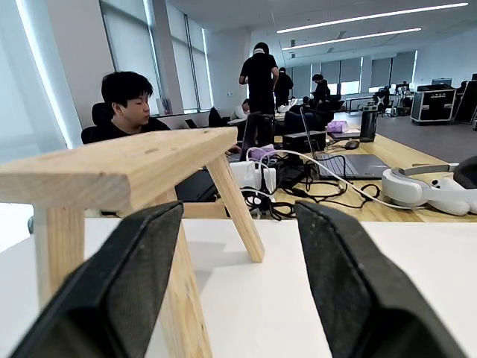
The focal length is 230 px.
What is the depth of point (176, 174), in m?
0.162
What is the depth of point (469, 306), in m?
0.273
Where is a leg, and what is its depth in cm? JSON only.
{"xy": [219, 168], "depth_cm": 29.6}
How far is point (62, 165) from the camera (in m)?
0.146
